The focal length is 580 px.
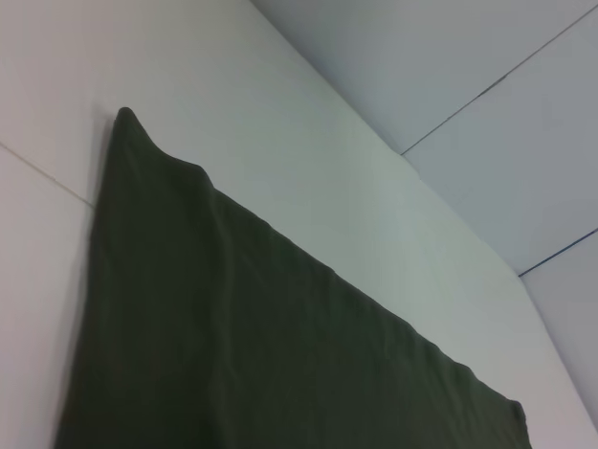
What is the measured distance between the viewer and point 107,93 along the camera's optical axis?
0.363 meters

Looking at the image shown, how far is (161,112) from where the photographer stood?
0.402m

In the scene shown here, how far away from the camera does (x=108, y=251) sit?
10.87 inches

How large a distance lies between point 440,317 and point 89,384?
1.485ft

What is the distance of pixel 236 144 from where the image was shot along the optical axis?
1.540ft

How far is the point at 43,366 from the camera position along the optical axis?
8.49 inches

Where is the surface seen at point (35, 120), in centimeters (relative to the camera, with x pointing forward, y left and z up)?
(29.5, 13.3, 5.3)

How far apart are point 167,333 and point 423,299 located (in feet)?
1.270

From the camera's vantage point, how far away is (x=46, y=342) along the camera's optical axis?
0.731 ft

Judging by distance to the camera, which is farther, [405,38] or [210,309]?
[405,38]

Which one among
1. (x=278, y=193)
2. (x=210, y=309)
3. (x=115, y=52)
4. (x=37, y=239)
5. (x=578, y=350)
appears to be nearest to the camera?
(x=37, y=239)

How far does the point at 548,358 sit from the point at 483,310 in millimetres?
206

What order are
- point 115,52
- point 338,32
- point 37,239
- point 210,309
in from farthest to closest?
1. point 338,32
2. point 115,52
3. point 210,309
4. point 37,239

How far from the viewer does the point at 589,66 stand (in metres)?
0.859

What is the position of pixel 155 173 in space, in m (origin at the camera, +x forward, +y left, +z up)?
(0.337, 0.083, 0.029)

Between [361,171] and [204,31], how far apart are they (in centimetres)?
24.9

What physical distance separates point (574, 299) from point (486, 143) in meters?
0.325

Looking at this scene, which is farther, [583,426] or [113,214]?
[583,426]

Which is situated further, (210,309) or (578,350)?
(578,350)

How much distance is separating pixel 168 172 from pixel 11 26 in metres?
0.117

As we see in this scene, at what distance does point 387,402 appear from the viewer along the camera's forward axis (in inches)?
15.98

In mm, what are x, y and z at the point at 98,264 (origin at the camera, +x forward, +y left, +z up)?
(266, 92, -18)

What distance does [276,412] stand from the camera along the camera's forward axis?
0.303 metres
